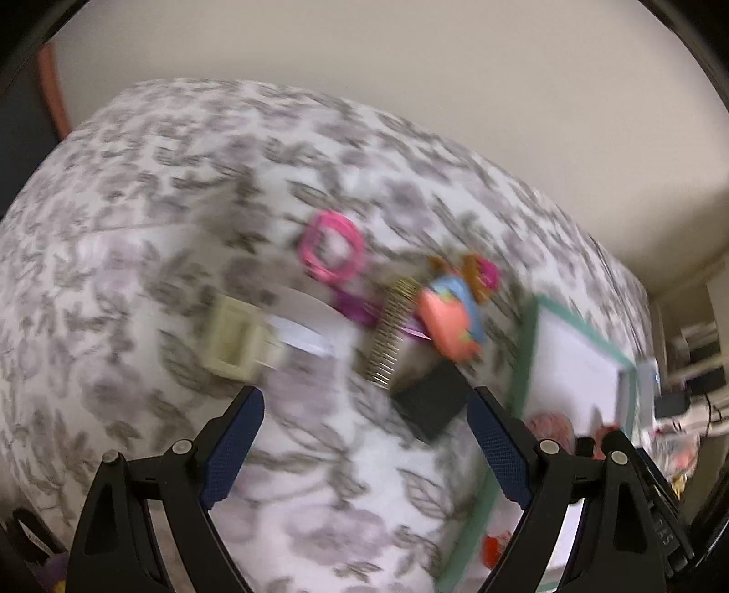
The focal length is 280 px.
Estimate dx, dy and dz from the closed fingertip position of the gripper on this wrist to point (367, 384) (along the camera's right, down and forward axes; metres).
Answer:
(0.003, 0.018, 0.074)

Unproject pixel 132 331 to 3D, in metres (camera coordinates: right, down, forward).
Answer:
(-0.193, 0.015, 0.175)

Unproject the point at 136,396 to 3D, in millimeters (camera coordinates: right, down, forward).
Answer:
(-179, 65, 159)

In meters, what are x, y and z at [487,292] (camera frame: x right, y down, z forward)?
(0.109, -0.019, 0.228)

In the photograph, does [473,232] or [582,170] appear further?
[582,170]

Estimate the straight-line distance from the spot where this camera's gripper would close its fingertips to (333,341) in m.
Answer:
0.084

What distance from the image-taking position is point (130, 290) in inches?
7.28

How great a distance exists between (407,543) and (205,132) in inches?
19.57

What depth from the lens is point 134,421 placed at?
152 millimetres

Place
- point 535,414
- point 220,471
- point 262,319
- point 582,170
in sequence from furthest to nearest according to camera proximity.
point 582,170 → point 535,414 → point 262,319 → point 220,471

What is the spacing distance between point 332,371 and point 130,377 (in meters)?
0.170

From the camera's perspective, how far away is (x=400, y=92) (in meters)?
0.322

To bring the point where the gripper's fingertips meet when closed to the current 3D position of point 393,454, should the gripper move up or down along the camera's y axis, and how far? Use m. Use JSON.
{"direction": "down", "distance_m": 0.070}

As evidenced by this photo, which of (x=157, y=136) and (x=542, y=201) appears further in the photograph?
(x=542, y=201)

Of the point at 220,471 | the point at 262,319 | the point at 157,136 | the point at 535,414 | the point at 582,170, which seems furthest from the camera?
the point at 582,170

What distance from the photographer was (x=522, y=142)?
31.8cm

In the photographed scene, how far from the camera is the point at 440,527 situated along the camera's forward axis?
17.2 cm

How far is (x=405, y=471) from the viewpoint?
0.610 feet

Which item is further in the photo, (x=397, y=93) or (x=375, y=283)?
(x=397, y=93)

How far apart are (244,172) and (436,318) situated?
243 mm

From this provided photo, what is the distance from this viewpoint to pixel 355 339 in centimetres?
21.5

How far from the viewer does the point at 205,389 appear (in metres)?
0.178

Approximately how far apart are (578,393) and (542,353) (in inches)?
3.04

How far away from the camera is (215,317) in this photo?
0.170m

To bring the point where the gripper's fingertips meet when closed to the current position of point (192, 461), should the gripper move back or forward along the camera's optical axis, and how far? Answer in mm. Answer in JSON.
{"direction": "back", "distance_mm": 66}

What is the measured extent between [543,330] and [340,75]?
0.457 meters

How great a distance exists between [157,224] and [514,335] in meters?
0.372
